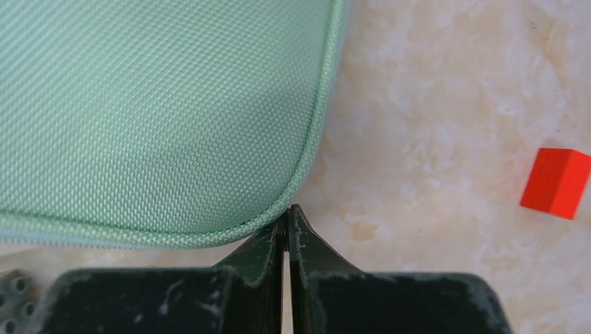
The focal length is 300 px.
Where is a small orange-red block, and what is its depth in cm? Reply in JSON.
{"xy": [555, 188], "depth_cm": 22.3}
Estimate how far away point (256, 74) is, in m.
0.117
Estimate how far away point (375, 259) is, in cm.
22.4
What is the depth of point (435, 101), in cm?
21.8
